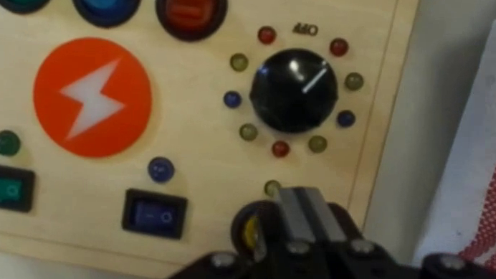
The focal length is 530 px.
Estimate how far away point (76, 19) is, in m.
0.170
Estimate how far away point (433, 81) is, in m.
0.192
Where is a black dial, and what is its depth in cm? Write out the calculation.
Pixel: (295, 85)
Endpoints: (251, 91), (337, 91)
Size in pixels = 337 − 251 = 86 px
True size ≈ 2.6 cm
Depth = focal length × true size ÷ size in pixels = 530 × 2.6 ÷ 86 = 16.0 cm
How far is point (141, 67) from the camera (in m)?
0.170
